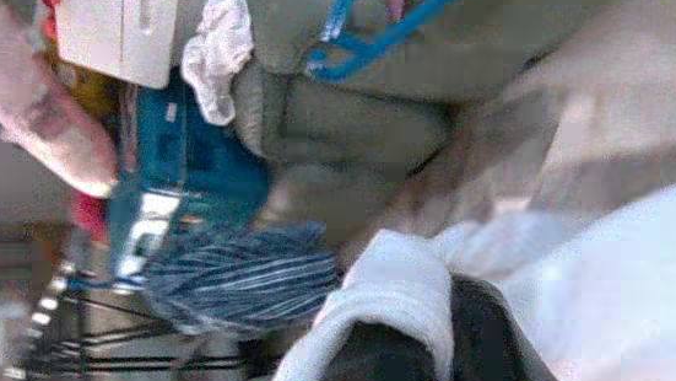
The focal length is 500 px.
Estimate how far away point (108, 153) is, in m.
1.108
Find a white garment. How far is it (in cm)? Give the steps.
Pixel: (217, 52)
Edges: (186, 44), (247, 60)
Apparent size = sqrt((247 - 186)**2 + (60 - 44)**2) = 63 px
Actual size ~ 11.7 cm
Distance = focal length * actual size / apparent size = 500 * 11.7 / 63 = 92.9 cm
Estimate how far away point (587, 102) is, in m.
0.984
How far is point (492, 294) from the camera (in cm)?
7.8
